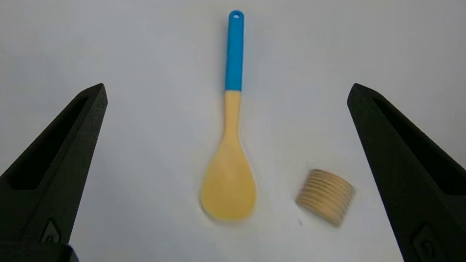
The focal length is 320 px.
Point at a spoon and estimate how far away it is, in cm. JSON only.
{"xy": [232, 134], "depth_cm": 25.9}
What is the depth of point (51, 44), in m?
0.30
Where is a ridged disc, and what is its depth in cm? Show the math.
Pixel: (325, 197)
Edges: (315, 215), (337, 175)
Size in the image = √((337 − 315)² + (215 − 175)²) = 46 px
Real size ≈ 3.4 cm
Depth = focal length × real size / size in the image = 320 × 3.4 / 46 = 23.7 cm
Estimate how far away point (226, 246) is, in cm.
23.1
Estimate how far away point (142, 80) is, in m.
0.29
